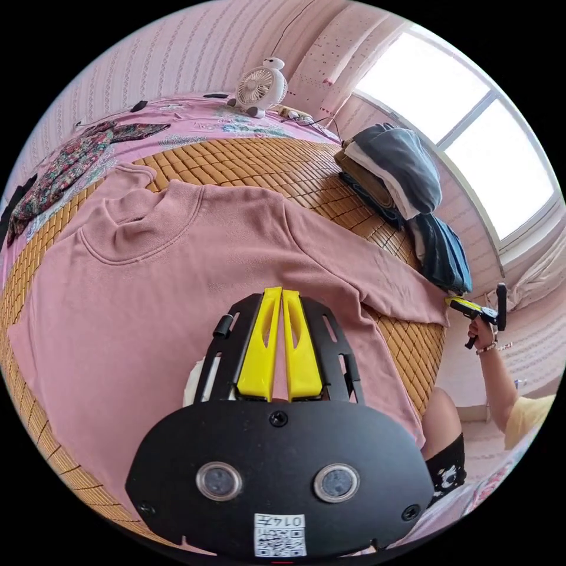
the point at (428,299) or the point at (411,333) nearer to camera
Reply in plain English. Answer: Out of the point at (428,299) and the point at (411,333), closest to the camera is the point at (411,333).
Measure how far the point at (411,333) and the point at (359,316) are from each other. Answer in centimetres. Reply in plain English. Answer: The estimated distance from the point at (359,316) to the point at (411,333) is 14.9 cm.
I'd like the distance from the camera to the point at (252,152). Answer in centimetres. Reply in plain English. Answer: In this image, the depth of the point at (252,152) is roughly 29.1 cm.
